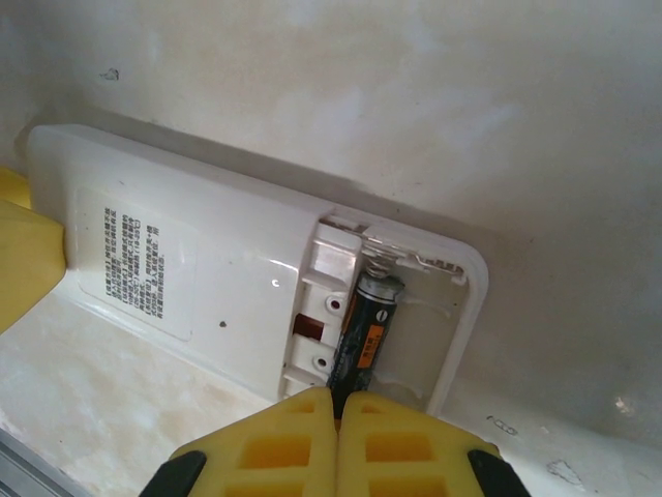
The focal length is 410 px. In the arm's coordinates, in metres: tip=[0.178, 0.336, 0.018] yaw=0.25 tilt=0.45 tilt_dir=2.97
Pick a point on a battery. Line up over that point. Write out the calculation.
Battery: pixel (365, 329)
Going straight down, the gripper lands at: (356, 374)
Gap right in the picture ≈ 0.006 m
Gap up in the picture ≈ 0.021 m
Picture right, in the arm's axes = (cos(yaw), sin(yaw)) = (cos(0.25), sin(0.25)) = (0.969, 0.247)
Picture up, in the arm's axes = (-sin(yaw), cos(yaw)) = (-0.247, 0.969)
Move = gap right × picture right + gap up × picture up = 0.006 × (0.969, 0.247) + 0.021 × (-0.247, 0.969) = (0.001, 0.022) m
New position = tip + move = (0.178, 0.336) + (0.001, 0.022) = (0.179, 0.358) m
Distance to move = √(0.001² + 0.022²) = 0.022 m
Lined up to begin with (within 0.02 m)? 0.022 ≥ 0.02, so no
